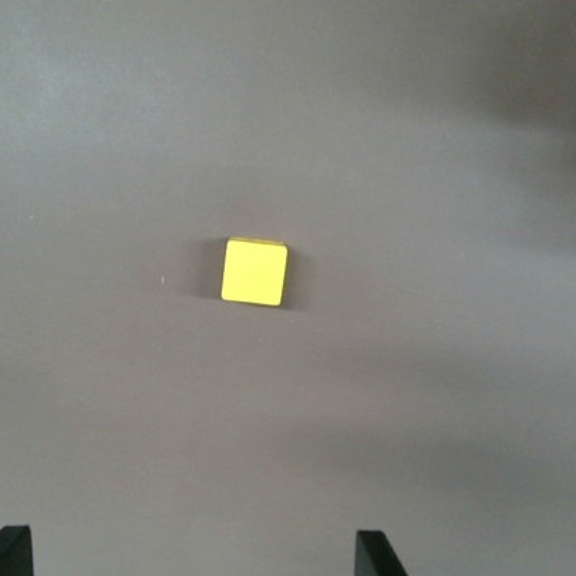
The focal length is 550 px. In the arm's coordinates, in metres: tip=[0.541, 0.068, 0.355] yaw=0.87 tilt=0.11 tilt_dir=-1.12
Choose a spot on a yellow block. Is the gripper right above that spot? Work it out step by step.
Yellow block: pixel (255, 262)
Spot straight below the gripper: (237, 322)
Gap right in the image ~ 0.017 m
Gap up in the image ~ 0.060 m
Image right, in the arm's axes = (cos(yaw), sin(yaw)) = (cos(0.87), sin(0.87)) = (0.645, 0.764)
Image up, in the arm's axes = (-sin(yaw), cos(yaw)) = (-0.764, 0.645)
Move = gap right * image right + gap up * image up = 0.017 * (0.645, 0.764) + 0.060 * (-0.764, 0.645) = (-0.035, 0.052) m
New position = tip + move = (0.541, 0.068) + (-0.035, 0.052) = (0.506, 0.120) m
Distance to move = sqrt((-0.035)**2 + 0.052**2) = 0.063 m
Lined up (within 0.02 m)? 0.063 >= 0.02, so no
